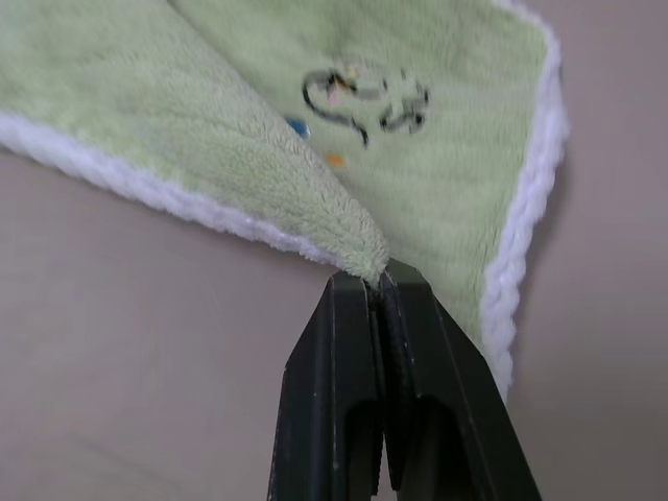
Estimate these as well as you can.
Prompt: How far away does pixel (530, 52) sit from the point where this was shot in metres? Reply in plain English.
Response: It's 0.164 metres away.

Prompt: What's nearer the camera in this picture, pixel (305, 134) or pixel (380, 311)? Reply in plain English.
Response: Pixel (380, 311), I think.

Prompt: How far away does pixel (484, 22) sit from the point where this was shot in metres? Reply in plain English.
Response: Roughly 0.170 metres.

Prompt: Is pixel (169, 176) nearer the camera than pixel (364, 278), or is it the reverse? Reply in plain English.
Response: Going with pixel (364, 278).

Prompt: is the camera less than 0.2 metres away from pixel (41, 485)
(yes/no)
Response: yes

